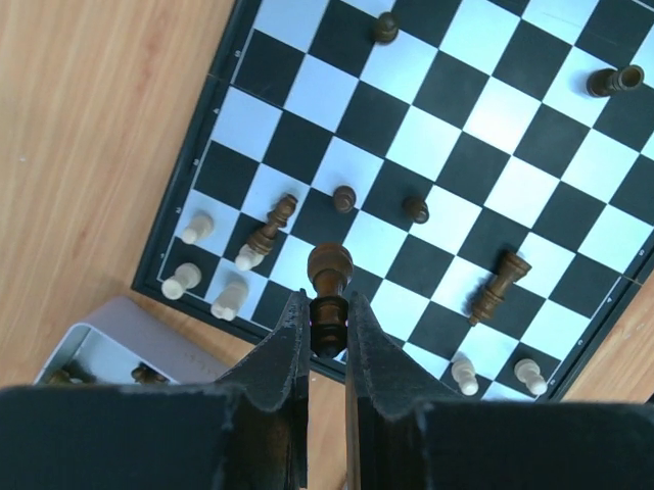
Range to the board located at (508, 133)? 272 mm, roughly.
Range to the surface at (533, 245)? About 289 mm.
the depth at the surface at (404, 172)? It's 282 mm away.
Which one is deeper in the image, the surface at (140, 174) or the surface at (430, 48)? The surface at (140, 174).
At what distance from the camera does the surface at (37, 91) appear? Roughly 306 mm.
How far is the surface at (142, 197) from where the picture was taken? It's about 321 mm away.
